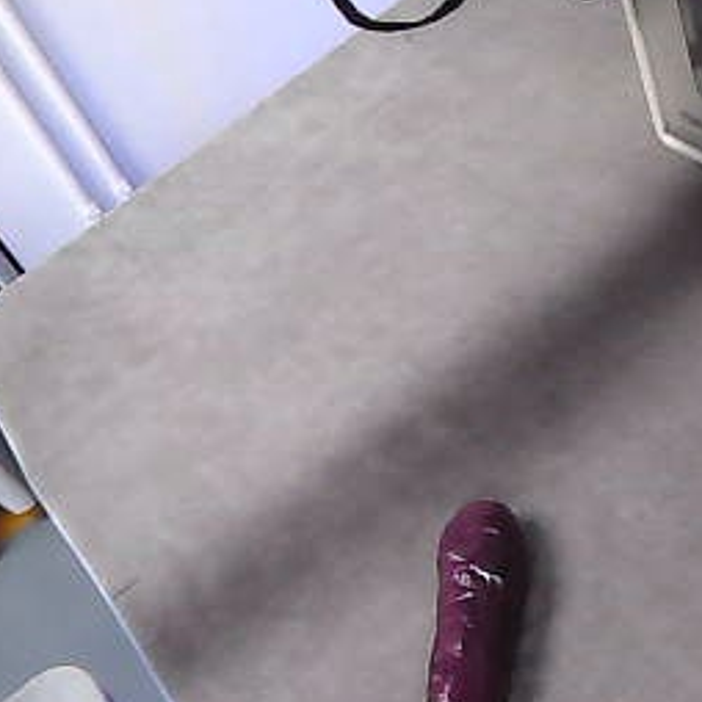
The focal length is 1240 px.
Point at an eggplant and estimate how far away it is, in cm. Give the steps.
Pixel: (485, 559)
Edges: (428, 675), (511, 682)
Size in the image = √((511 − 428)² + (682 − 675)²) = 83 px
Real size ≈ 3.8 cm
Distance from the camera = focal length × real size / size in the image = 1240 × 3.8 / 83 = 56.8 cm
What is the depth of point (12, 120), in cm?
149.7
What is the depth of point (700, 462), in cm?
61.1
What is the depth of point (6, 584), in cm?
182.2
